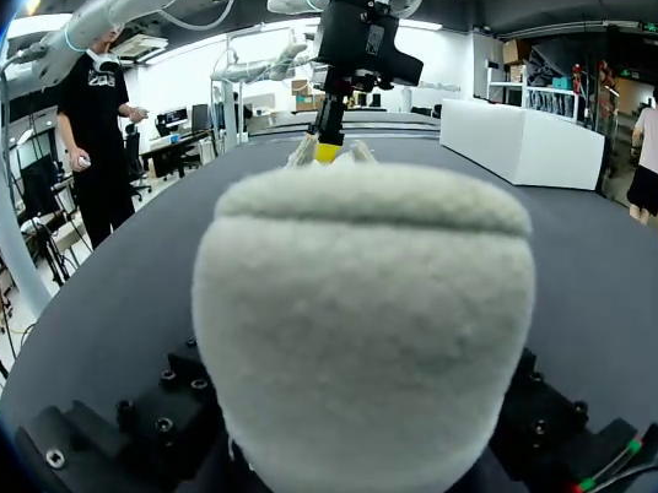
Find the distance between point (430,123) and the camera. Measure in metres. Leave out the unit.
1.34
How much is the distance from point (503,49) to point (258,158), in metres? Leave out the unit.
5.10
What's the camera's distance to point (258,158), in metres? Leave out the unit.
0.60
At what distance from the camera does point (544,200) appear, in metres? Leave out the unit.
0.31
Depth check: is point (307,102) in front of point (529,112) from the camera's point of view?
No.
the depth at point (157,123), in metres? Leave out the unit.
3.21
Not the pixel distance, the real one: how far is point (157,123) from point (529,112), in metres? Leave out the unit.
4.68
